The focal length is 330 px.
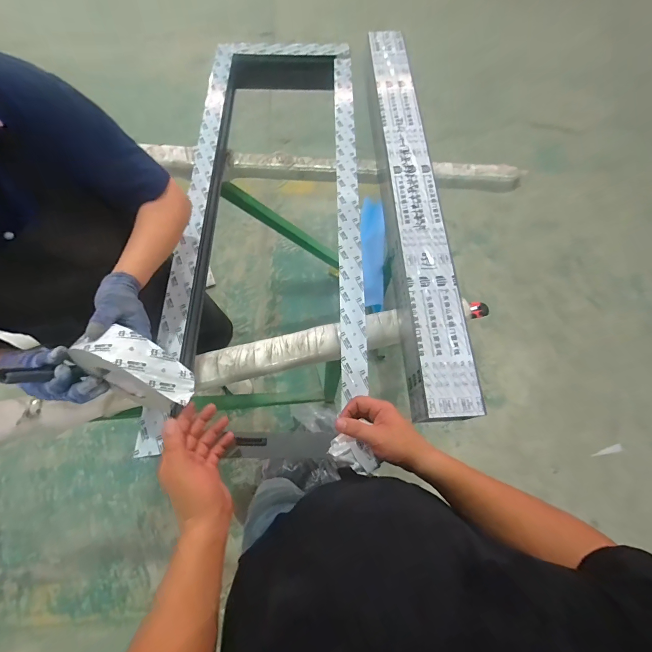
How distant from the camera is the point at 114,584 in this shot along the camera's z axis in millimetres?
1207

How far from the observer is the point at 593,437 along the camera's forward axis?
55.61 inches

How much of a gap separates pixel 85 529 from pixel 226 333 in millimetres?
1002

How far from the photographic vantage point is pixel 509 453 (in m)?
1.392

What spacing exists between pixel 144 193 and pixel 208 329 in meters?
0.468

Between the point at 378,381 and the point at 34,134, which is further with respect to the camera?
the point at 378,381

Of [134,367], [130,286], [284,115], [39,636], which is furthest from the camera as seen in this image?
[284,115]

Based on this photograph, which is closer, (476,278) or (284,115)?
(476,278)

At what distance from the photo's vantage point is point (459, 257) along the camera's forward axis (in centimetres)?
174.3

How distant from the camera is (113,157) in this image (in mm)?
512

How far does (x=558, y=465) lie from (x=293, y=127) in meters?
2.378

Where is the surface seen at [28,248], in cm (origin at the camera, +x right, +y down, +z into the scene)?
(-45.2, -11.8, 49.9)

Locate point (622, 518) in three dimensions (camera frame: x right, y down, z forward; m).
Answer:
(1.216, 0.792, 1.349)

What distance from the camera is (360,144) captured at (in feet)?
7.464

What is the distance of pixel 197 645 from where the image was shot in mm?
346

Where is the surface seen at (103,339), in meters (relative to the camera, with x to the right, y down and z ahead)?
(-0.296, 0.018, 0.437)

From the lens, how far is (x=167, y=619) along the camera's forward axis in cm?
34.1

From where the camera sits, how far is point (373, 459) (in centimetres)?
49.2

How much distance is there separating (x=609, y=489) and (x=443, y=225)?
4.736 ft

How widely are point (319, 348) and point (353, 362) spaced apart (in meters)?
0.148

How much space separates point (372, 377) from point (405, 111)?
1.044 metres

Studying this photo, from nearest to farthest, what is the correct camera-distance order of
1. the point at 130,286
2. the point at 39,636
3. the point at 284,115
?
1. the point at 130,286
2. the point at 39,636
3. the point at 284,115

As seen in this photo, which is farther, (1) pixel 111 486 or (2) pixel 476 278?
(2) pixel 476 278
